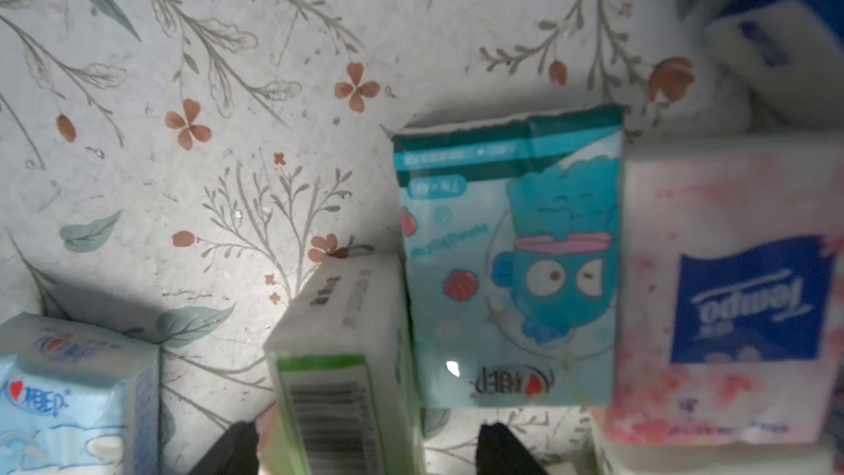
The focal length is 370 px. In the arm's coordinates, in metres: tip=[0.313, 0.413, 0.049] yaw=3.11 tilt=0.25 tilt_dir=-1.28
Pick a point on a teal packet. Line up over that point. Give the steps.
Teal packet: at (511, 261)
Going straight down, the gripper lands at: (373, 441)
Error right in the image ≈ 0.034 m
Error up in the image ≈ 0.043 m
Image right, in the arm's axes = (cos(yaw), sin(yaw)) = (cos(3.11), sin(3.11)) = (-1.000, 0.032)
Image up, in the arm's axes = (-sin(yaw), cos(yaw)) = (-0.032, -1.000)
Move = error right × image right + error up × image up = 0.034 × (-1.000, 0.032) + 0.043 × (-0.032, -1.000) = (-0.035, -0.042) m
Goal = tip + move = (0.313, 0.413) + (-0.035, -0.042) = (0.278, 0.371) m
Distance to move = √((-0.035)² + (-0.042)²) = 0.055 m
Lined up before the move (within 0.02 m)? 0.055 ≥ 0.02, so no
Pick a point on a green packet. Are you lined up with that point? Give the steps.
Green packet: at (346, 364)
Going straight down, the gripper lands at: (373, 441)
Error right in the image ≈ -0.005 m
Error up in the image ≈ 0.029 m
Image right, in the arm's axes = (cos(yaw), sin(yaw)) = (cos(3.11), sin(3.11)) = (-1.000, 0.032)
Image up, in the arm's axes = (-sin(yaw), cos(yaw)) = (-0.032, -1.000)
Move = error right × image right + error up × image up = -0.005 × (-1.000, 0.032) + 0.029 × (-0.032, -1.000) = (0.004, -0.029) m
Goal = tip + move = (0.313, 0.413) + (0.004, -0.029) = (0.317, 0.384) m
Distance to move = √(0.004² + (-0.029)²) = 0.029 m
Lined up (within 0.02 m)? 0.029 ≥ 0.02, so no
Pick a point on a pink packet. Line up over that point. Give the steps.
Pink packet: at (742, 296)
Going straight down, the gripper lands at: (373, 441)
Error right in the image ≈ 0.088 m
Error up in the image ≈ 0.037 m
Image right, in the arm's axes = (cos(yaw), sin(yaw)) = (cos(3.11), sin(3.11)) = (-1.000, 0.032)
Image up, in the arm's axes = (-sin(yaw), cos(yaw)) = (-0.032, -1.000)
Move = error right × image right + error up × image up = 0.088 × (-1.000, 0.032) + 0.037 × (-0.032, -1.000) = (-0.089, -0.034) m
Goal = tip + move = (0.313, 0.413) + (-0.089, -0.034) = (0.224, 0.379) m
Distance to move = √((-0.089)² + (-0.034)²) = 0.095 m
Lined up before the move (within 0.02 m)? 0.095 ≥ 0.02, so no
